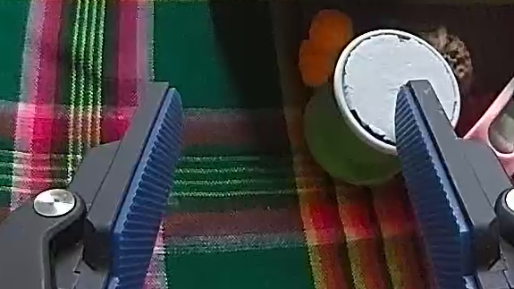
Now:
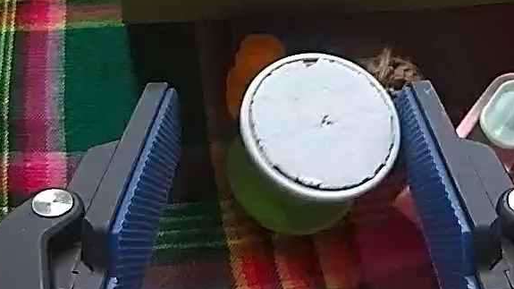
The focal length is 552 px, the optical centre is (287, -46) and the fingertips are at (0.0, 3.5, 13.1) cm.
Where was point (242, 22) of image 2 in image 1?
[312, 4]
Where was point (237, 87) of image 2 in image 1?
[316, 56]
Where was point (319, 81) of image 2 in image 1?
[396, 52]
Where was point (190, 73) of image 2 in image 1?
[266, 46]
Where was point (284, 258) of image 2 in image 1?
[346, 206]
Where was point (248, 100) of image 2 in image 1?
[341, 63]
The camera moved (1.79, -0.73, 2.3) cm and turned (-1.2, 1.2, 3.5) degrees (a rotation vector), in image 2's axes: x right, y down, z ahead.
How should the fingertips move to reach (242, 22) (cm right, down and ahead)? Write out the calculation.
Same point in image 1: (312, 4)
Lens distortion: small
With the camera's turn undone = (312, 4) rotated by (1.2, -1.2, -3.5) degrees = (303, -9)
Parallax in x = 303 - 242 = 61 px
Pixels from centre = 303 - 287 = 16 px
Depth = (focal length × move right - pixels from centre × move ahead) / parallax = (552 × 1.79 - 16 × 2.3) / 61 = (988.08 - 36.8) / 61 = 951.28 / 61 = 15.6 cm
Right of the camera = (x - centre x) × depth / focal length = (242 - 287) × 15.6 / 552 = -1.3 cm
Down from the camera = (y - centre y) × depth / focal length = (22 - (-46)) × 15.6 / 552 = 1.9 cm
Offset = (right, down, depth) - fingertips = (-1.3, 1.9, 15.6) - (0.0, 3.5, 13.1) = (-1.3, -1.6, 2.5) cm
Between the fingers? no
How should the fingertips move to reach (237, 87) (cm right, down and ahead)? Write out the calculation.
Same point in image 1: (316, 56)
Lens distortion: small
With the camera's turn undone = (316, 56) rotated by (1.2, -1.2, -3.5) degrees = (310, 42)
Parallax in x = 310 - 237 = 73 px
Pixels from centre = 310 - 287 = 23 px
Depth = (focal length × move right - pixels from centre × move ahead) / parallax = (552 × 1.79 - 23 × 2.3) / 73 = (988.08 - 52.9) / 73 = 935.18 / 73 = 12.8 cm
Right of the camera = (x - centre x) × depth / focal length = (237 - 287) × 12.8 / 552 = -1.2 cm
Down from the camera = (y - centre y) × depth / focal length = (87 - (-46)) × 12.8 / 552 = 3.1 cm
Offset = (right, down, depth) - fingertips = (-1.2, 3.1, 12.8) - (0.0, 3.5, 13.1) = (-1.2, -0.4, -0.3) cm
Between the fingers? yes
